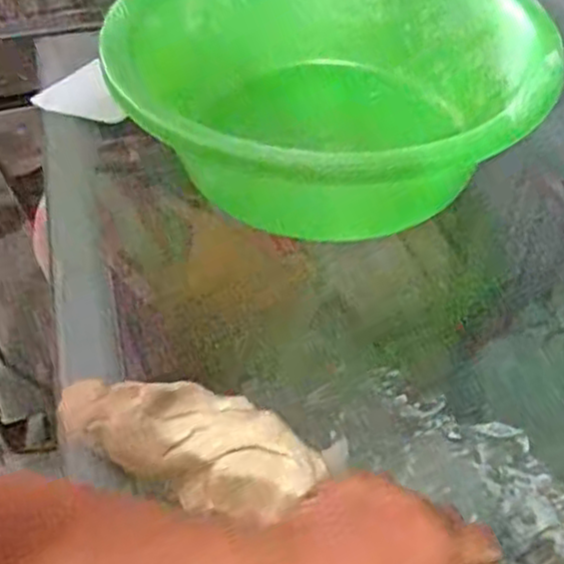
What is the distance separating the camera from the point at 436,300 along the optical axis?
1369 mm

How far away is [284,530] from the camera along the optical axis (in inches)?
14.73

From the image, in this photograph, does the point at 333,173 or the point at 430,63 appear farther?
the point at 430,63

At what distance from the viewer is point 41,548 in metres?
0.336

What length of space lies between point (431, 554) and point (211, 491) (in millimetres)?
127

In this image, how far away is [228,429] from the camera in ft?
1.452

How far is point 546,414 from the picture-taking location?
3.596 ft

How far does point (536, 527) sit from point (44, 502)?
293mm

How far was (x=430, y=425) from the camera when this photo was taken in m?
0.500

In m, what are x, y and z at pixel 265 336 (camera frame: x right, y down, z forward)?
(-0.027, 0.091, 1.232)

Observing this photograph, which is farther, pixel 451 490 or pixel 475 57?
pixel 475 57

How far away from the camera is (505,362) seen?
3.816 feet

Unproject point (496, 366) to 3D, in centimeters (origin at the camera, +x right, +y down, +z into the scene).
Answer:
(34.6, 13.7, 116.6)

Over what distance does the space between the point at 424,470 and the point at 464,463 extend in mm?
28

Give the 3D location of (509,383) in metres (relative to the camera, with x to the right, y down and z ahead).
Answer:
(0.362, 0.162, 1.150)

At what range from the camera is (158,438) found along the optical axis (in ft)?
1.456

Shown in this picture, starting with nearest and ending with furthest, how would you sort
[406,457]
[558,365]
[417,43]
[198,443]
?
[198,443], [406,457], [417,43], [558,365]

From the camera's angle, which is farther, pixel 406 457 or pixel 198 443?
pixel 406 457

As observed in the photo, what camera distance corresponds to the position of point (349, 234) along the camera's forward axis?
0.606 meters

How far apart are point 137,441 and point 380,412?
16.7 centimetres

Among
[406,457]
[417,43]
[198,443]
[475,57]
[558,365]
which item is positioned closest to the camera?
[198,443]

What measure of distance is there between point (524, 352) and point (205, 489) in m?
0.853
